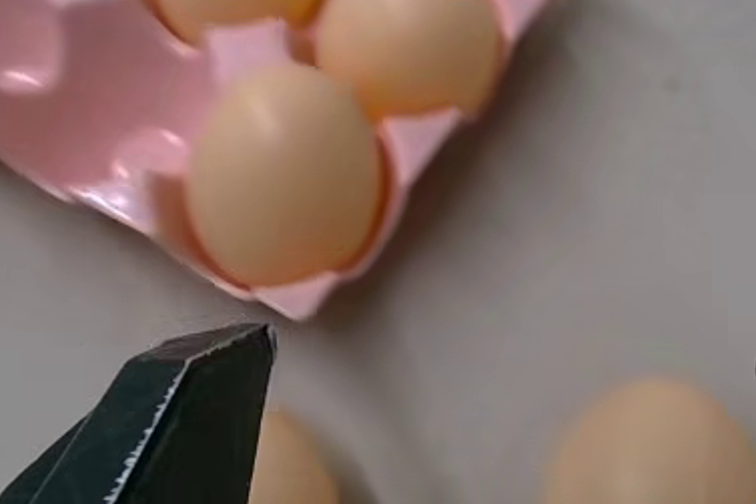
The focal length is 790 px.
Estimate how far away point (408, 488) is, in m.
0.15
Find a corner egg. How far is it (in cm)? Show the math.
Pixel: (285, 175)
Edges: (251, 74), (311, 274)
Size in the image = sqrt((311 - 251)**2 + (274 - 74)**2) = 209 px
True size ~ 4.2 cm
Distance = focal length * true size / size in the image = 790 * 4.2 / 209 = 15.9 cm
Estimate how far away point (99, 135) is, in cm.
18.4
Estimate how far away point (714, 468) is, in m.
0.12
